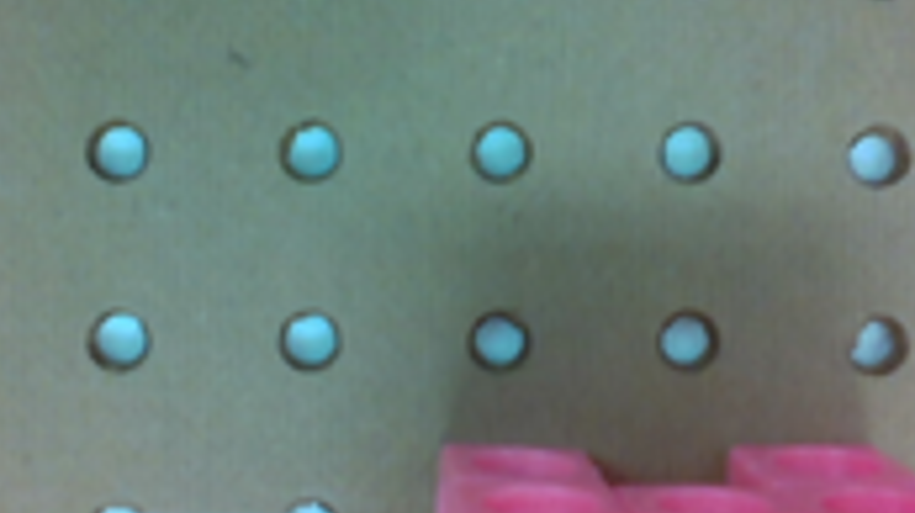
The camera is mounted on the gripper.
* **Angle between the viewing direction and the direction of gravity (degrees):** 7
